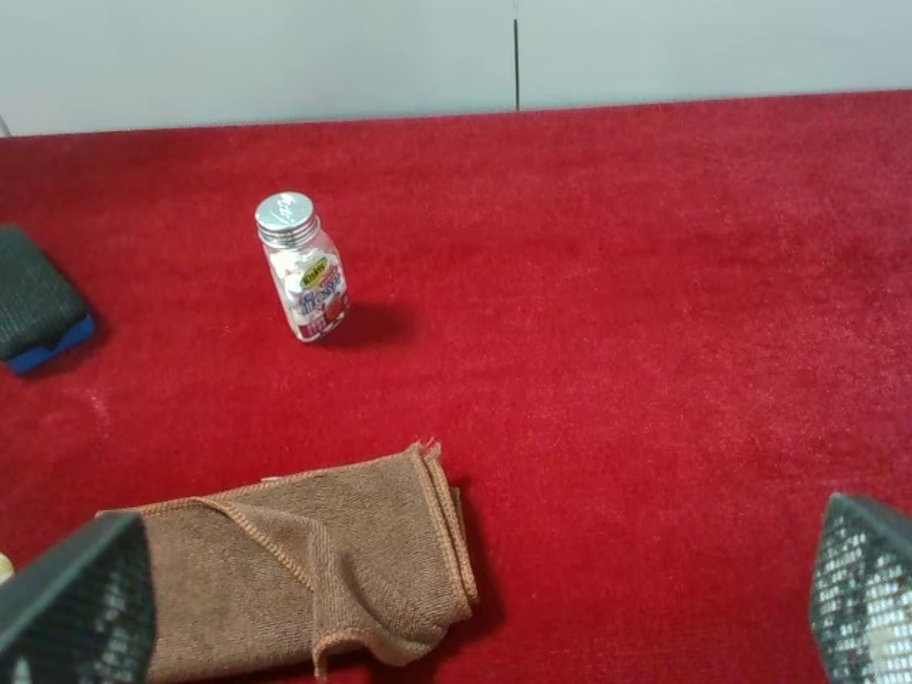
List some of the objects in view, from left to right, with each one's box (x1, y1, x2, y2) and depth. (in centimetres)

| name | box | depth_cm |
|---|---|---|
| black and blue eraser | [0, 225, 95, 373] | 50.8 |
| brown cloth | [138, 445, 477, 683] | 39.9 |
| small bottle | [255, 192, 349, 342] | 47.7 |

